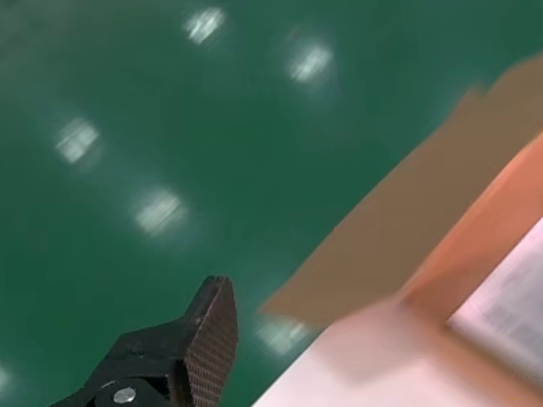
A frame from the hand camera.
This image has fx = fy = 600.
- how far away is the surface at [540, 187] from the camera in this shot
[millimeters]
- Approximately 370 millimeters.
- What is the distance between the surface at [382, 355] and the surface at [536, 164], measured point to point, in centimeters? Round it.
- It comes to 16 centimeters.
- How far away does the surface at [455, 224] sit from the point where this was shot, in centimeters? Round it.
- Maybe 34 centimeters.
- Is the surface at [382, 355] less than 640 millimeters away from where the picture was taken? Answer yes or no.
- yes
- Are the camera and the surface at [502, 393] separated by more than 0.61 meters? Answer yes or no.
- no
